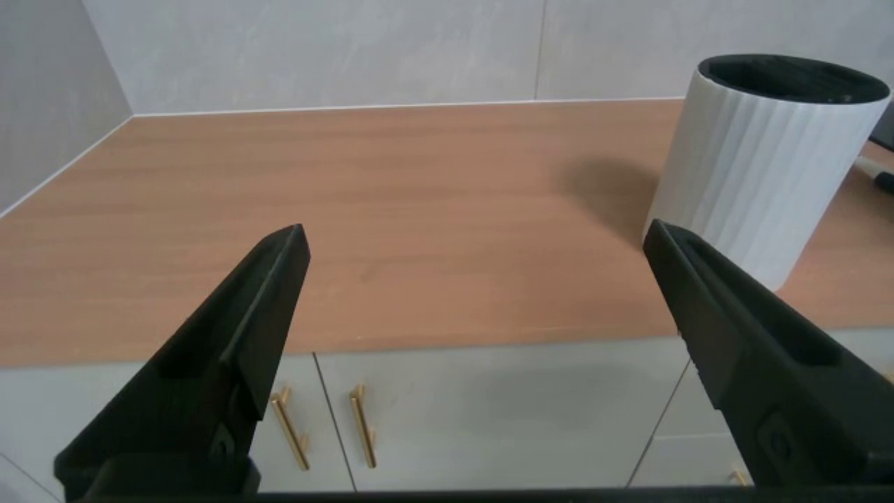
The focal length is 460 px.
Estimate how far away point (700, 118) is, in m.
0.404
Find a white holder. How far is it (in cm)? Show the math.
Location: (768, 154)
Edges: (682, 113), (835, 189)
Size in pixels = √((835 − 682)² + (189 − 113)²) = 171 px
True size ≈ 14.1 cm
Distance = focal length × true size ÷ size in pixels = 460 × 14.1 ÷ 171 = 37.9 cm
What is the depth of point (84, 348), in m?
0.423
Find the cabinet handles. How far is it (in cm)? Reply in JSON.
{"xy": [361, 428], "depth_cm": 50.8}
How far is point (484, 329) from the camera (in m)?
0.429
